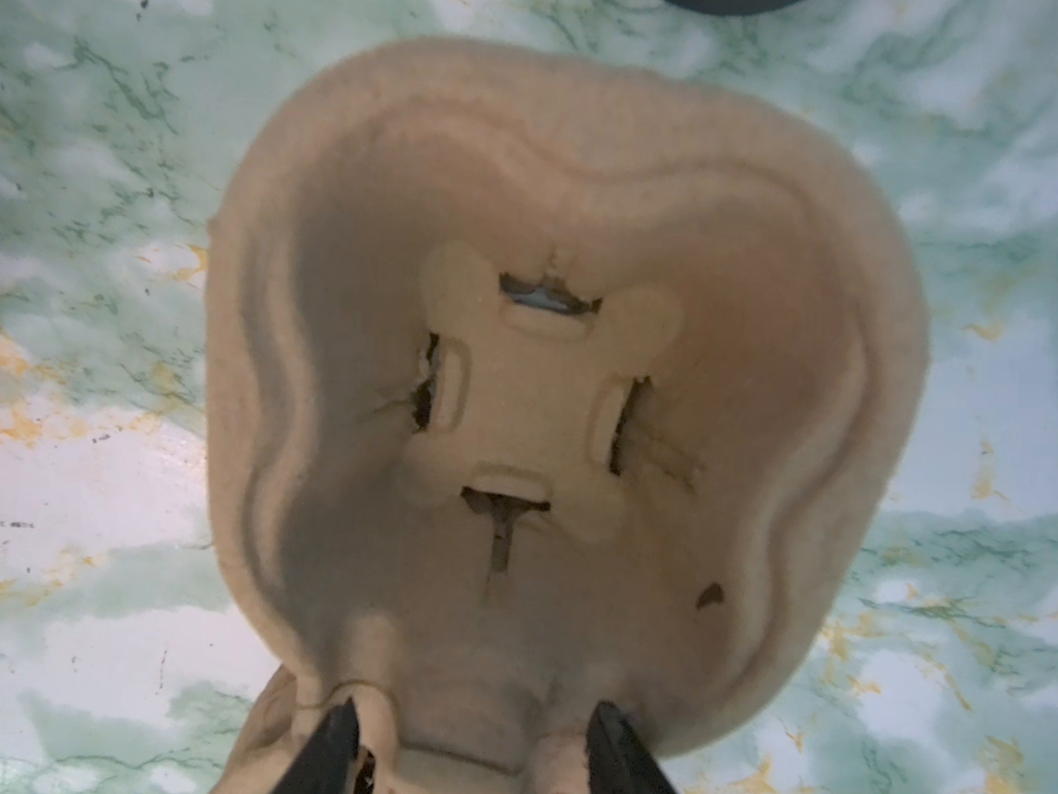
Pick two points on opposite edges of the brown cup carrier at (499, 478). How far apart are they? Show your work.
Actual span ~ 10.4 cm
Opposite edges: (210, 471), (883, 489)
Span in pixels = sqrt((883 - 210)**2 + (489 - 471)**2) = 673 px
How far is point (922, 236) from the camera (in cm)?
13.4
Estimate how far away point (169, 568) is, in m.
0.17
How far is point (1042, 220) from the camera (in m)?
0.13
